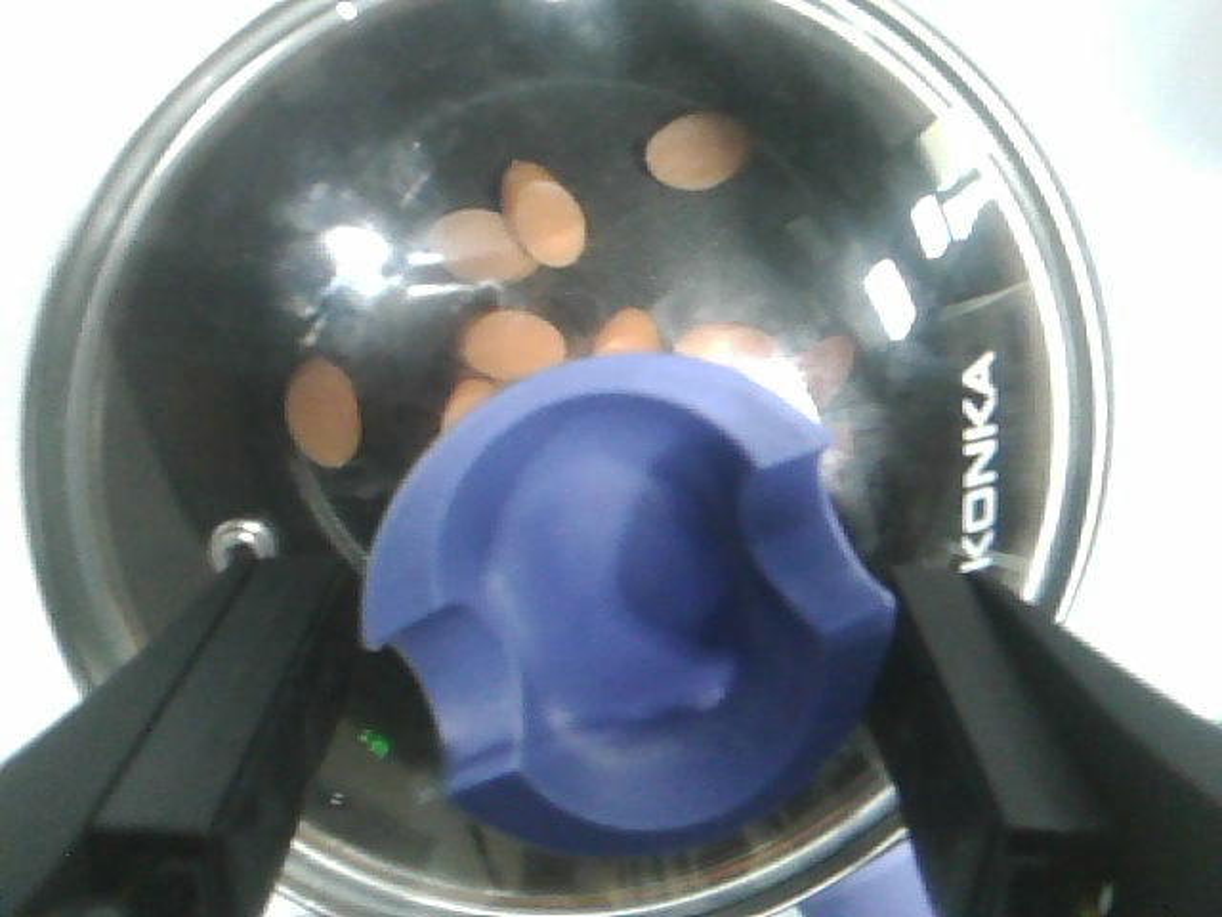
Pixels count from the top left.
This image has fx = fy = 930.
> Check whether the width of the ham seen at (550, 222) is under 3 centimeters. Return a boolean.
True
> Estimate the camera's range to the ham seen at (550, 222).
It's roughly 22.6 centimeters from the lens.
